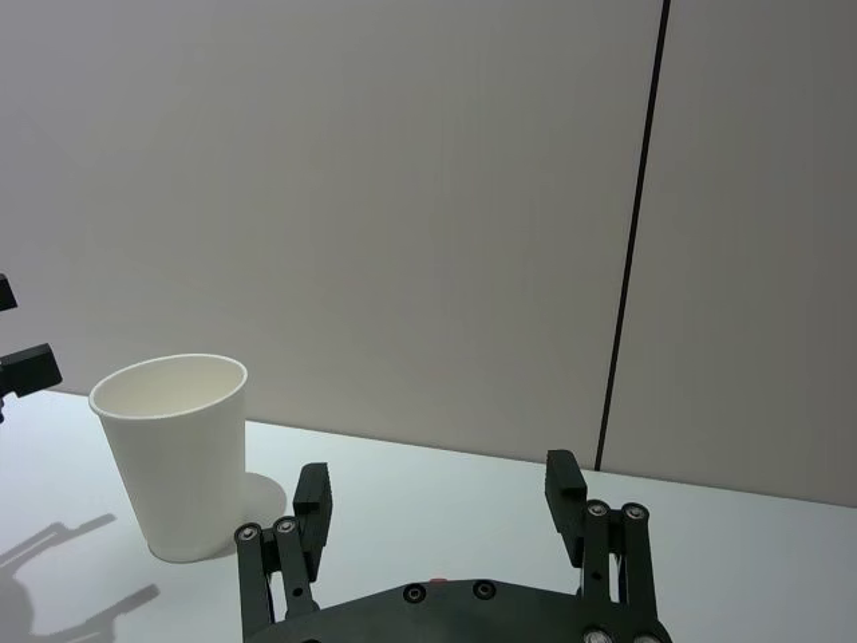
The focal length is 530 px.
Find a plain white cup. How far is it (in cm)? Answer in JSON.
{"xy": [189, 492], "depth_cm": 31.1}
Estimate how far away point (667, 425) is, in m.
0.40
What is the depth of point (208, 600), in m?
0.31
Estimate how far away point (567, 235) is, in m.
0.37
